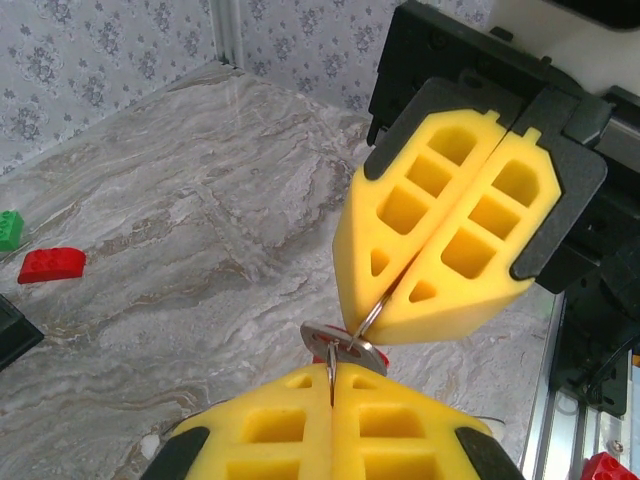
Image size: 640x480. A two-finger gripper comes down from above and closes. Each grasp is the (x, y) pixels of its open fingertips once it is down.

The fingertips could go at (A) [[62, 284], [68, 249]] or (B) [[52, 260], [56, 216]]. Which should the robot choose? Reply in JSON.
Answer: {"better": "A", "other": "finger_hits_object"}

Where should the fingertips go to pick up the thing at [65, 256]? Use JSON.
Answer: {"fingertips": [[48, 293], [55, 244]]}

